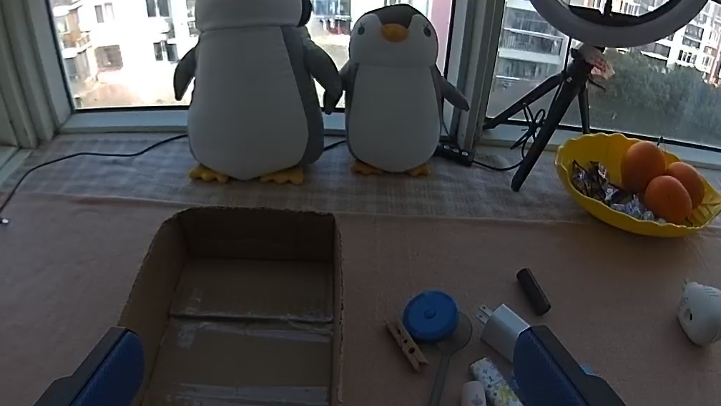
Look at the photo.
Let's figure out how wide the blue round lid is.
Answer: Roughly 0.049 meters.
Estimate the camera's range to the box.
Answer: Roughly 0.397 meters.
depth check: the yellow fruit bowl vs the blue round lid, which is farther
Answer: The yellow fruit bowl.
